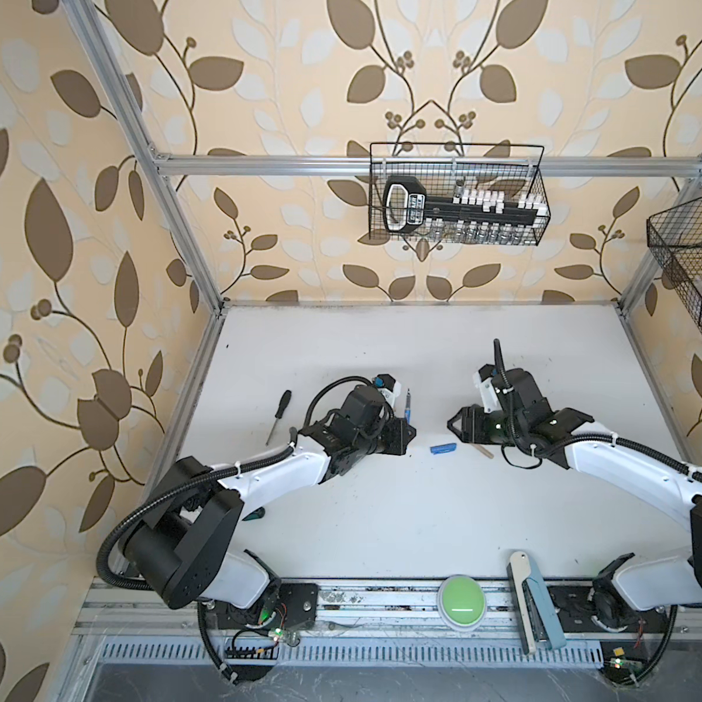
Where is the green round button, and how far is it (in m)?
(462, 604), 0.736 m
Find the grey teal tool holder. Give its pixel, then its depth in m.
(536, 615), 0.719 m
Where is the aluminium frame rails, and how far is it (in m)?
(414, 612), 0.752 m
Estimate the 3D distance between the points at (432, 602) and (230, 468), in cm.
48.8
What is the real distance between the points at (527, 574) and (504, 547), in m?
0.080
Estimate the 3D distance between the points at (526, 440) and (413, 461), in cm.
34.1
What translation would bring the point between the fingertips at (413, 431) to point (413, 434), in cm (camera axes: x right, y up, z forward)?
0.1, -0.3, -1.4
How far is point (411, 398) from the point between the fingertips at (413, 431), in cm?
6.6
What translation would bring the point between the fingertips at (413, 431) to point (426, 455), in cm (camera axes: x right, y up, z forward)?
3.2, -6.5, 6.4
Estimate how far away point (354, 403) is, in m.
0.681
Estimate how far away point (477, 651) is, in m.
0.716
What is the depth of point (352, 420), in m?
0.683
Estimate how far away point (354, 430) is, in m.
0.680
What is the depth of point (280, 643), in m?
0.719
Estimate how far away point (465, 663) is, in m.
0.704
